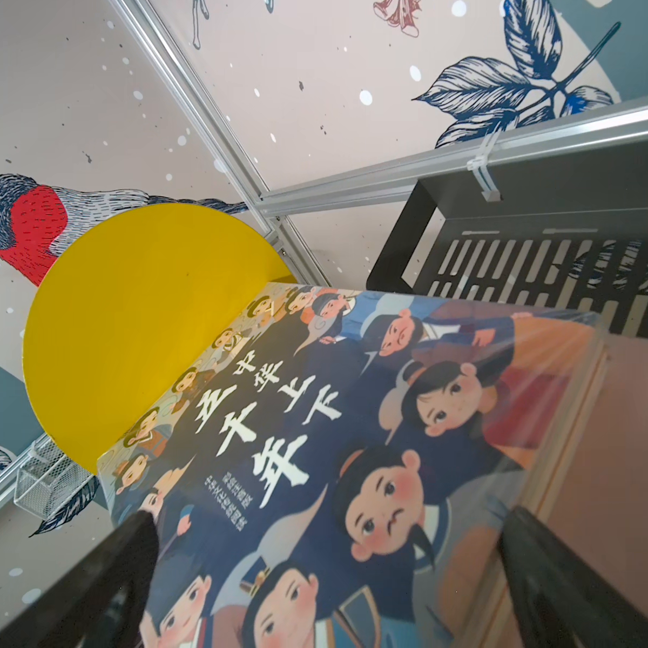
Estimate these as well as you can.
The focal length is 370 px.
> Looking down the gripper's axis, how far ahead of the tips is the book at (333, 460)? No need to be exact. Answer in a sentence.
The gripper's remaining advance to be level with the book at (333, 460) is 0.04 meters.
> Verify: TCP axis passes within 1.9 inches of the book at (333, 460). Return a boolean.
true
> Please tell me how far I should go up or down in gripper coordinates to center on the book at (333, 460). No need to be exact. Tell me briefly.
Go 0.02 meters down.
